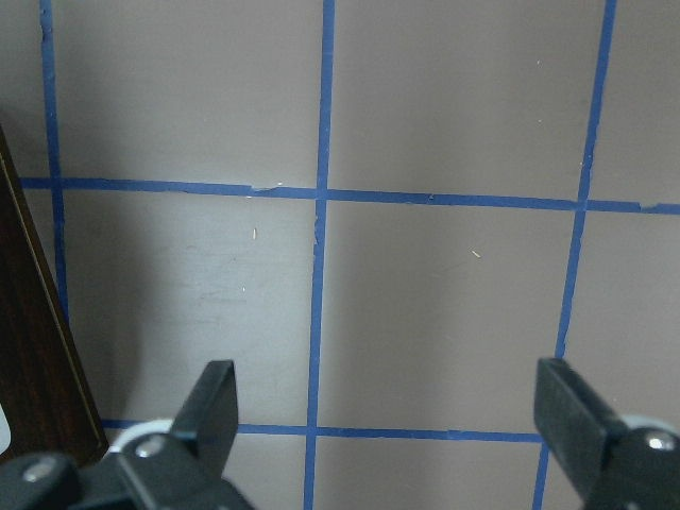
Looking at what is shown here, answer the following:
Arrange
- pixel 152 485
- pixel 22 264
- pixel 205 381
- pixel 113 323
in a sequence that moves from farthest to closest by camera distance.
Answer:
1. pixel 113 323
2. pixel 22 264
3. pixel 205 381
4. pixel 152 485

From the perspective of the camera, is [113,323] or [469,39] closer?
[469,39]

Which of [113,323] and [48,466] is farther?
[113,323]

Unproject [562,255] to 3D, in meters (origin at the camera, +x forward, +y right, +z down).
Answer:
(0.459, 0.198, 0.002)

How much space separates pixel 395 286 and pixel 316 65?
0.682 ft

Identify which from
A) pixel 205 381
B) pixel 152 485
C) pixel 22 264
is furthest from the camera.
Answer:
pixel 22 264

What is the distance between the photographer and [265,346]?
1.556 feet

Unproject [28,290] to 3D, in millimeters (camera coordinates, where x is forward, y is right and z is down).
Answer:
(419, -271, 32)

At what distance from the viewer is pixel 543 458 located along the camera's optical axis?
502 millimetres

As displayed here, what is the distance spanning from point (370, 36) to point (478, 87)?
0.335 ft

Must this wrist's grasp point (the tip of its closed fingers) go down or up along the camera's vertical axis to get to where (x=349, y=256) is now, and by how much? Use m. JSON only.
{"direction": "up", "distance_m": 0.035}

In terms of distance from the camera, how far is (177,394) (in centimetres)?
48.3

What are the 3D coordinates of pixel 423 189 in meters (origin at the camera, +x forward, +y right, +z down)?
(0.445, 0.067, -0.057)

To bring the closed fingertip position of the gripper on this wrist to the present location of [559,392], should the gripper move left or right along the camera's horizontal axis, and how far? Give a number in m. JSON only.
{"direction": "right", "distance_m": 0.043}

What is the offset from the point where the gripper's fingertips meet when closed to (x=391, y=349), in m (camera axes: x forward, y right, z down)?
(0.317, 0.030, 0.053)

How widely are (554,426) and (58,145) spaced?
1.488ft

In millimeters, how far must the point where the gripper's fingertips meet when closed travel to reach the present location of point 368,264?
301

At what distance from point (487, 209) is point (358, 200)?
0.117 meters

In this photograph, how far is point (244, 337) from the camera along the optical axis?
1.549 ft

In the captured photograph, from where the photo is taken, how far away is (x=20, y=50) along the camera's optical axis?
0.417 metres

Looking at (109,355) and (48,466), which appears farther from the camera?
(109,355)

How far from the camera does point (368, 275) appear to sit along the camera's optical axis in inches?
18.15

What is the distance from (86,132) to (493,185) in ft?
1.184

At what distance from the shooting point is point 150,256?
45.5 cm

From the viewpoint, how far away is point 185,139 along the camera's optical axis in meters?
0.434

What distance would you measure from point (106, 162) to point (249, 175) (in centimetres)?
12.5

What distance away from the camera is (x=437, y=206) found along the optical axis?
44.8 cm
